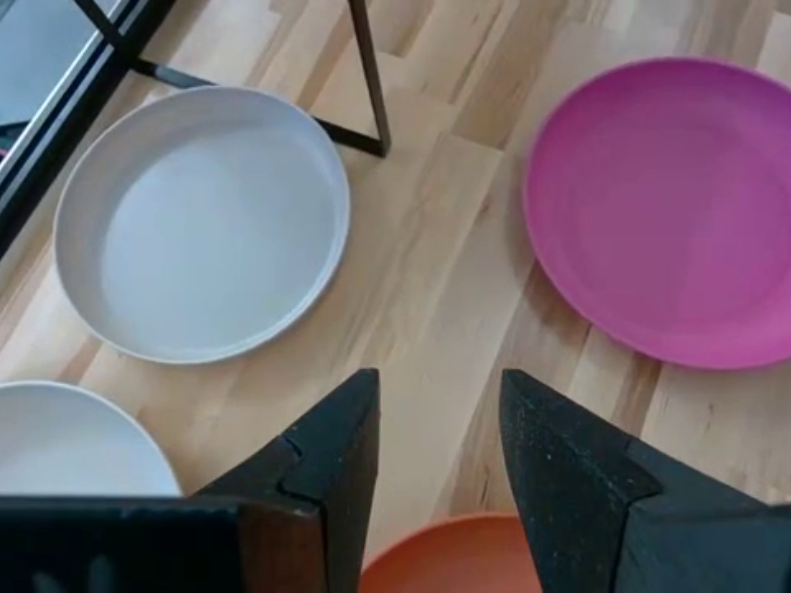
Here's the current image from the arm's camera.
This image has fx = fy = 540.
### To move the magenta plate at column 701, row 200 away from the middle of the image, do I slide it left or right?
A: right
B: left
A

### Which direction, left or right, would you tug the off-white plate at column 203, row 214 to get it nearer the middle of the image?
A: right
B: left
A

